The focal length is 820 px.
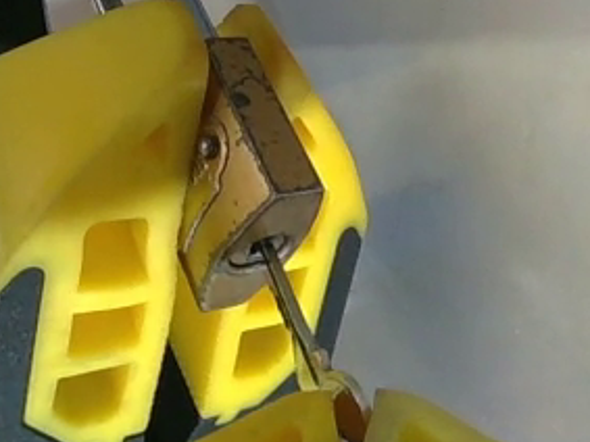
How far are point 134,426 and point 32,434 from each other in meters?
0.015

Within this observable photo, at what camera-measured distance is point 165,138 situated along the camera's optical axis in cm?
10.3

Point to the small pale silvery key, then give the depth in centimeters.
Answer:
[295, 307], 11.1 centimeters

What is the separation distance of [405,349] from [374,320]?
0.023 m

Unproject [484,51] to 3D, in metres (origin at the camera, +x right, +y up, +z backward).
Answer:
(0.028, 0.025, -0.117)

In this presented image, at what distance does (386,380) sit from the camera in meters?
0.255

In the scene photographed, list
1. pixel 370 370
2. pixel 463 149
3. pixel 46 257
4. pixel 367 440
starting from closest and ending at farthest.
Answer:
pixel 367 440
pixel 46 257
pixel 463 149
pixel 370 370

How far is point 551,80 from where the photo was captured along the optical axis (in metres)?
0.103

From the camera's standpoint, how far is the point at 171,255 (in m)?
0.112

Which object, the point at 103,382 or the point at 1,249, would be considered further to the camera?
the point at 103,382

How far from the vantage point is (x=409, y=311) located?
20.5 cm

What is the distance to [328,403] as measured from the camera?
89 millimetres

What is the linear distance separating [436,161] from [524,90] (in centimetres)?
4.2

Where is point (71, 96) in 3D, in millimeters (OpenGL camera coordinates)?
(-28, 16, -105)

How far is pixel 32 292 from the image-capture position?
10.2cm

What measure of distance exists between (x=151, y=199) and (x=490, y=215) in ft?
0.196

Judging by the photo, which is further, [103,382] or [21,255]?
[103,382]

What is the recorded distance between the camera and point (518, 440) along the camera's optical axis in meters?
0.166
